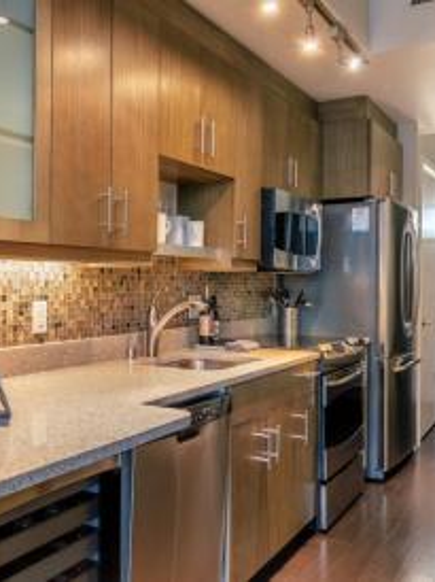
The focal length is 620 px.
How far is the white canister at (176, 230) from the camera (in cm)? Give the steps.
Endpoints: (178, 214), (178, 246)
Physical size ~ 13.7 cm
Size in the image = 246 - 214 = 32 px
Depth = focal length * physical size / size in the image = 620 * 13.7 / 32 = 265.4 cm
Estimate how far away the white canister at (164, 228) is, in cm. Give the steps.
Endpoints: (163, 211), (163, 245)
Physical size ~ 13.6 cm
Size in the image = 245 - 211 = 34 px
Depth = focal length * physical size / size in the image = 620 * 13.6 / 34 = 248.0 cm
